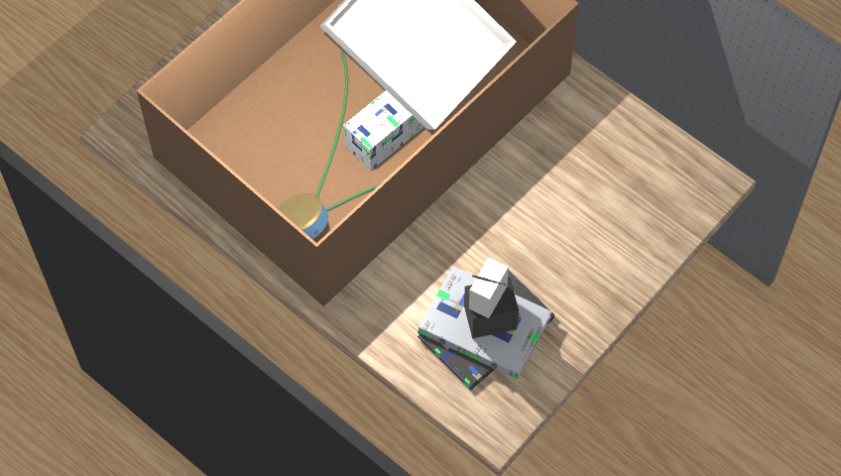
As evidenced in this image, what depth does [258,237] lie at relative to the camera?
3.211 metres

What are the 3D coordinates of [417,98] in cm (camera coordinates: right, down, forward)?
(-0.6, -23.0, 328.4)

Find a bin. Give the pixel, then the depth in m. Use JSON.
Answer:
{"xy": [420, 49], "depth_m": 3.281}

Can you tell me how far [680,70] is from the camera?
144.74 inches

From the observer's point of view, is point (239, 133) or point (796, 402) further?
point (796, 402)

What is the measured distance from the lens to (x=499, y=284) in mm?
3028

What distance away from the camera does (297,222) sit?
321.5cm

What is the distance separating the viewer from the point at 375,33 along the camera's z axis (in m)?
3.266

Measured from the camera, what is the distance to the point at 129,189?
4169 mm

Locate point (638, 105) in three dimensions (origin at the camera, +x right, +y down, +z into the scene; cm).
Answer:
(36.9, -22.4, 337.7)

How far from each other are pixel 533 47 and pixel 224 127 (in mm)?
554

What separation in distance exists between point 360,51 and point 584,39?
0.716 m

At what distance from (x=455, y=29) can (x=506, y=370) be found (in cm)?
58.0

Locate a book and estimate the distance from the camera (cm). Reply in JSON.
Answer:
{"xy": [488, 348], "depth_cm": 313.7}

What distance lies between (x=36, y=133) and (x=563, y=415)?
127.3 centimetres

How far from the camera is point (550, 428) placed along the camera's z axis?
12.892 feet

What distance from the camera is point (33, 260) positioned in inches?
161.31

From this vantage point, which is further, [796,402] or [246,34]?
[796,402]
